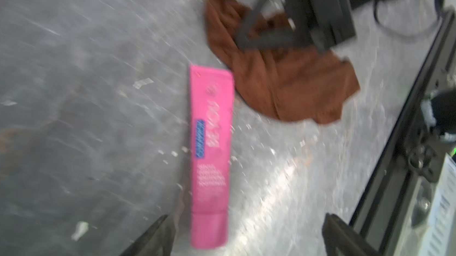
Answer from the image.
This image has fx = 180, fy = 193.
How far is the pink toothpaste tube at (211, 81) displaced sideways from the gripper fingers? 3 cm left
What advance is still needed to bring the fingertips level with the brown terry cloth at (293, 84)? ~14 cm
The pink toothpaste tube is how far from the camera? ~18 cm
How far left/right must the TCP travel to sit in line with the brown terry cloth? 5 cm right
Compute the up-down displacement of the pink toothpaste tube from the gripper's pointing axis in the end effector's frame. 4 cm up
